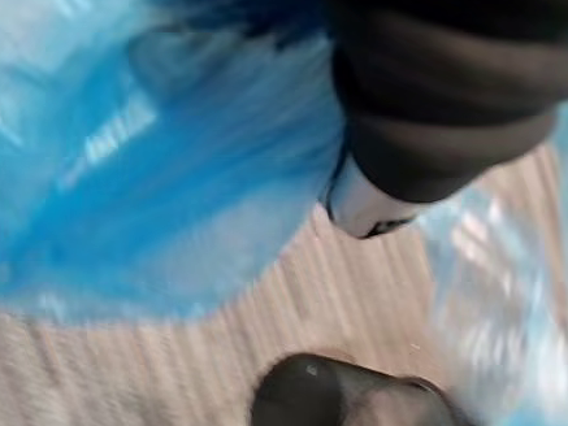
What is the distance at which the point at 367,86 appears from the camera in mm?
61

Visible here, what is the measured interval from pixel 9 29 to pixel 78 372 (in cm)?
52.5

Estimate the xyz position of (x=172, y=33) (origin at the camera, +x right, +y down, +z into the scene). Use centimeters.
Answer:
(-2.5, -4.1, 8.9)

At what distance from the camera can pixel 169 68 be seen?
9.5 centimetres

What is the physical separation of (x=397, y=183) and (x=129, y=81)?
0.07 m

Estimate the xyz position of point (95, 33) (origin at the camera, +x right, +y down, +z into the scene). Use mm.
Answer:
(-46, -44, 97)

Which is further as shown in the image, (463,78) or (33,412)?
(33,412)

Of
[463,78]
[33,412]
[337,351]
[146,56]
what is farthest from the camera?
[337,351]

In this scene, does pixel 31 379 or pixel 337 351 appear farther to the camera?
pixel 337 351

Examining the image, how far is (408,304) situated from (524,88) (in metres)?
0.81

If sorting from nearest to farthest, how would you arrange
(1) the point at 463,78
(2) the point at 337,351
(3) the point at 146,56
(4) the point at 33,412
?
(1) the point at 463,78 → (3) the point at 146,56 → (4) the point at 33,412 → (2) the point at 337,351

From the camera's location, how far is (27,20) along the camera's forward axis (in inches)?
3.95

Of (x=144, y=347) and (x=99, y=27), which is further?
(x=144, y=347)

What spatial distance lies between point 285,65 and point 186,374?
583 mm

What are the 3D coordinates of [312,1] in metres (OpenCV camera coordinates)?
(0.006, -0.043, 0.077)

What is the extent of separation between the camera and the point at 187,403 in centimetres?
58.6

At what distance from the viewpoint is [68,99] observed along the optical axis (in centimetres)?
11.0

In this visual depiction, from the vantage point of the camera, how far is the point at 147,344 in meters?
0.56

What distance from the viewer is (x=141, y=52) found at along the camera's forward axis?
0.312 feet

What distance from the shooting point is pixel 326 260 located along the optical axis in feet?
2.35

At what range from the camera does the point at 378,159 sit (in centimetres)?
7.0

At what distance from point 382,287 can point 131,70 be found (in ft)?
2.42

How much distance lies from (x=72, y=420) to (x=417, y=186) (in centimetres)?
59.1
